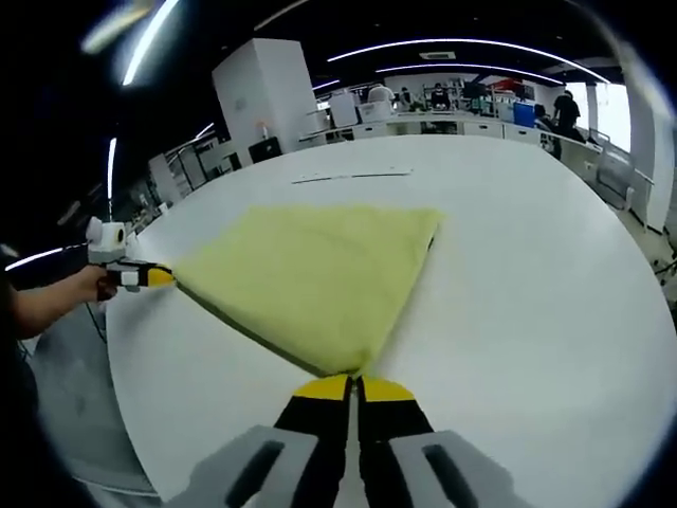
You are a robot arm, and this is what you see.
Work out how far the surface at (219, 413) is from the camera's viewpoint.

roughly 0.119 metres

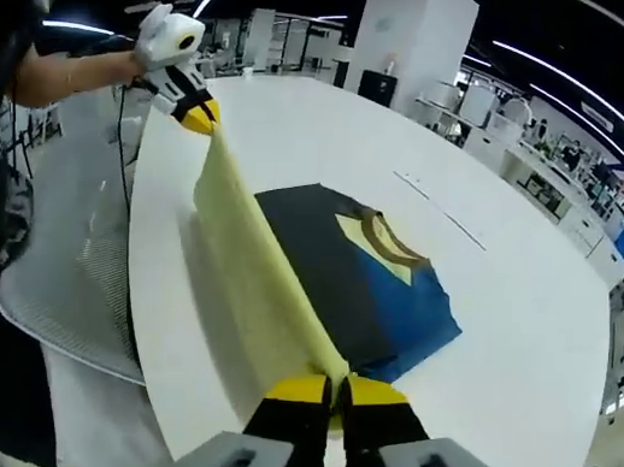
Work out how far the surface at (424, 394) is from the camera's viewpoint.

roughly 0.206 metres

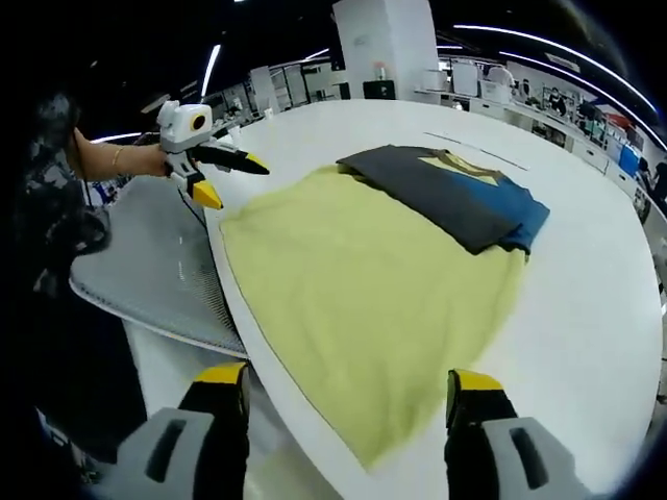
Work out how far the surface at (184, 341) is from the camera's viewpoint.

roughly 0.138 metres

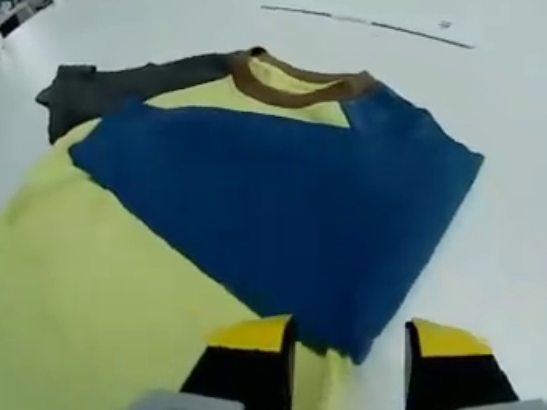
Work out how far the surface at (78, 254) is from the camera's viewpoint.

roughly 0.208 metres

